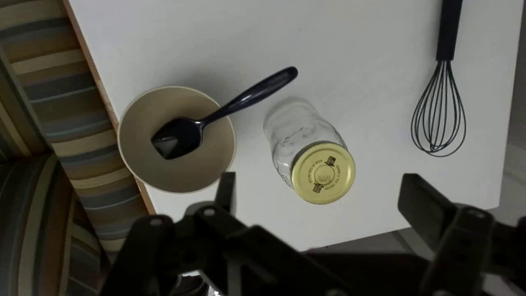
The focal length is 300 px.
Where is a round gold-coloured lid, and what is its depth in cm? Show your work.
Pixel: (324, 169)
Endpoints: (311, 202), (335, 144)
Span in the image = √((335 - 311)² + (202 - 144)²) = 63 px
Actual span ≈ 6.4 cm
Distance = focal length · actual span / span in the image = 300 · 6.4 / 63 = 30.5 cm
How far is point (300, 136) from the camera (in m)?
0.315
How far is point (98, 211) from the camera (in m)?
0.551
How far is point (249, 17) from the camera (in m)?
0.402
